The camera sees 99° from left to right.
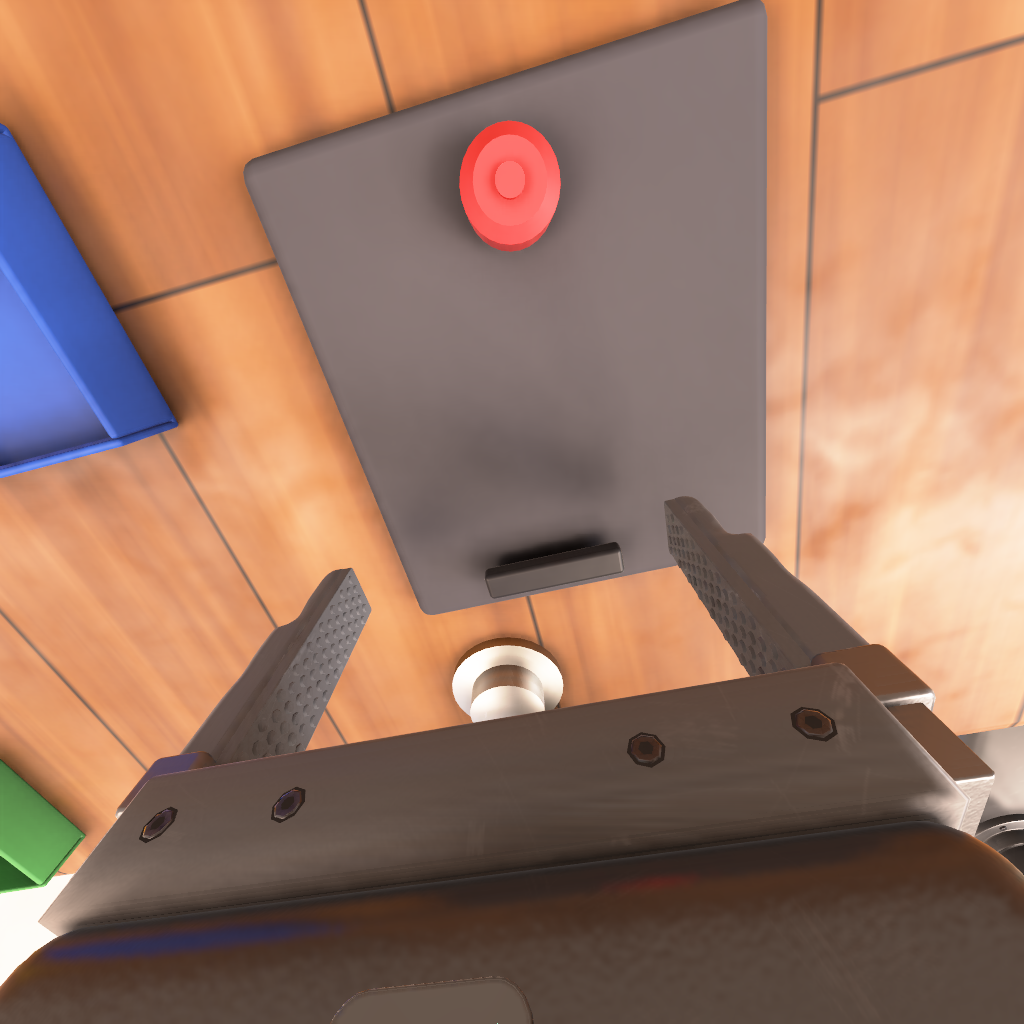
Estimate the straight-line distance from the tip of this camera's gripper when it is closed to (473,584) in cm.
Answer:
4.7

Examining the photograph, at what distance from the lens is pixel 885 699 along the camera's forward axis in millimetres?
66

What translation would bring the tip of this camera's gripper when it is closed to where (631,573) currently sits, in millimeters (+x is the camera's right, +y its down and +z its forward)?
(55, 11, 40)

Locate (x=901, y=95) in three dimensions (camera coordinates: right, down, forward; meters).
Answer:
(0.122, -0.131, 0.136)

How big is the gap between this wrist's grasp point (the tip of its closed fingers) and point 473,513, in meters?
0.03

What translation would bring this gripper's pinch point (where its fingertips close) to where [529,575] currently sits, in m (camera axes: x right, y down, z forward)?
(0.008, 0.009, 0.022)

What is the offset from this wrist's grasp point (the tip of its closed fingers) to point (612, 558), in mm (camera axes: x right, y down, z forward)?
(41, 2, 19)

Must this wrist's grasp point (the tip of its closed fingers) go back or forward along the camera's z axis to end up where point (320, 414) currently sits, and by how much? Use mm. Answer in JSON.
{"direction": "forward", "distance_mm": 23}

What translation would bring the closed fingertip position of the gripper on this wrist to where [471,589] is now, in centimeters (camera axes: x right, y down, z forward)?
(-1.7, 1.9, 4.2)

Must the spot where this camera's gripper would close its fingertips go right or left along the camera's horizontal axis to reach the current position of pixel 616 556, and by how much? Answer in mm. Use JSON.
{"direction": "right", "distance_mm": 43}

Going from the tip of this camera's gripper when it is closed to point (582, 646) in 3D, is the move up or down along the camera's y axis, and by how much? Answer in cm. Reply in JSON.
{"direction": "down", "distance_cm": 5.5}

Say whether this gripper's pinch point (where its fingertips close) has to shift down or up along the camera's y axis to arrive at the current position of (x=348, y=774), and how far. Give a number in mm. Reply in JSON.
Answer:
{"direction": "down", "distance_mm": 22}

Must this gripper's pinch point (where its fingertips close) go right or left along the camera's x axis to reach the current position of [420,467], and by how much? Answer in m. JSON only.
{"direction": "left", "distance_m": 0.035}

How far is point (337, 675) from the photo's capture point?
0.13m

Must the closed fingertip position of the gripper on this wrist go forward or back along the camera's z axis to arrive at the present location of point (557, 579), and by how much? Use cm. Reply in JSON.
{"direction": "forward", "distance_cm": 2.3}

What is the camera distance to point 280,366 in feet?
0.56

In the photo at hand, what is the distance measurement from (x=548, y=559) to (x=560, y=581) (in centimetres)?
1.0

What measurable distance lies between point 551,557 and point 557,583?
11 mm

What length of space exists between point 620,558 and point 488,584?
55mm

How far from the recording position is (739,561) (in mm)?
104
